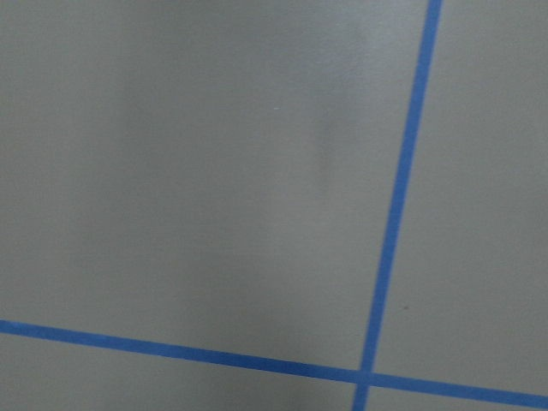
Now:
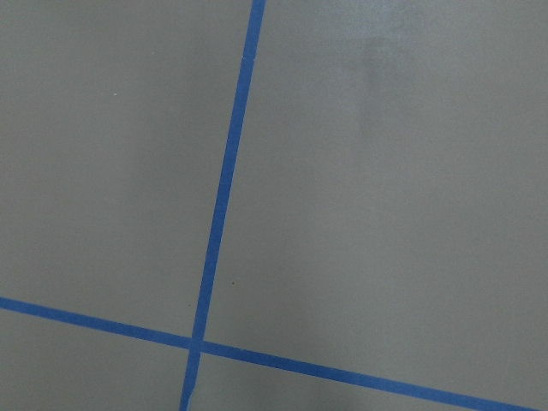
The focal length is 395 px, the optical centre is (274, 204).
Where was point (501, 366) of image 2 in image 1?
out of view
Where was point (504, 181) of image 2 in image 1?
out of view
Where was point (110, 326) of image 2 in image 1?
[267, 362]
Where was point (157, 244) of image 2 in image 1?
[320, 270]
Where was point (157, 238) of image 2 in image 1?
[320, 263]
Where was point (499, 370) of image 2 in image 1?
out of view
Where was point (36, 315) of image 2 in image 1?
[183, 353]
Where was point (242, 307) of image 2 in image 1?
[415, 335]
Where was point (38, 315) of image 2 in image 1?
[185, 353]
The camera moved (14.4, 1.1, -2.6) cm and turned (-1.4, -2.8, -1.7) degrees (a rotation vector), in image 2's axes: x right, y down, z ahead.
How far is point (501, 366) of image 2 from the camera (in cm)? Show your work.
Same point in image 1: out of view, so can't triangulate
Depth ≈ 30.7 cm
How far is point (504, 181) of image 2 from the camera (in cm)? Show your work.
Same point in image 1: out of view, so can't triangulate
Depth ≈ 29.9 cm
